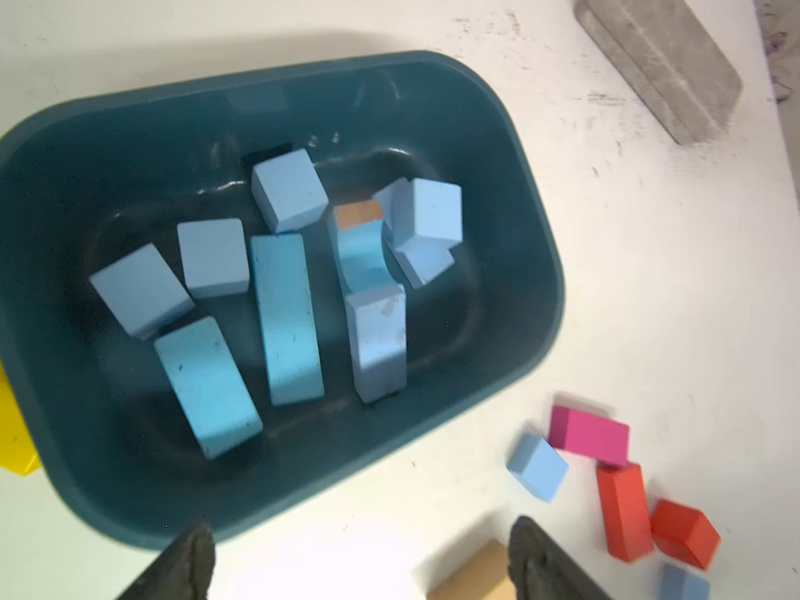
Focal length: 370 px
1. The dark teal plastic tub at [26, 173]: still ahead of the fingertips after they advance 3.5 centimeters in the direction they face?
Yes.
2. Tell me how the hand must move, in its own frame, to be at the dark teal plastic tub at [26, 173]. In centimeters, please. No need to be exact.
13 left, then 7 up, then 9 forward
